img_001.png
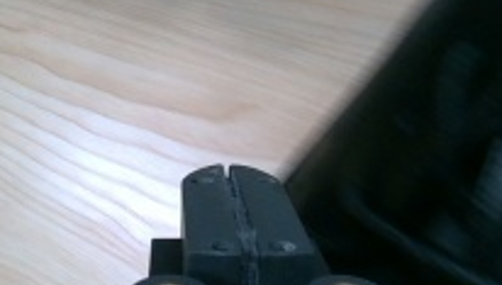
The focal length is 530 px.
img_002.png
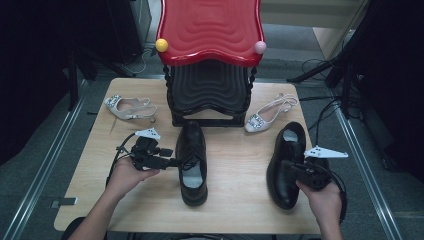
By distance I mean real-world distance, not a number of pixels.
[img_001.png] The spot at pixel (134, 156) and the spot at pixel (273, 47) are 81 millimetres apart.
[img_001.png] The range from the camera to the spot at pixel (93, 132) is 231 millimetres.
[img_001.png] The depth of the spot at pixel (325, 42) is 245 millimetres.
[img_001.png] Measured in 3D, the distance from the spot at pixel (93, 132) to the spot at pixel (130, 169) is 28 millimetres.
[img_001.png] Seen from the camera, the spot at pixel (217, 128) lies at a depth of 226 millimetres.
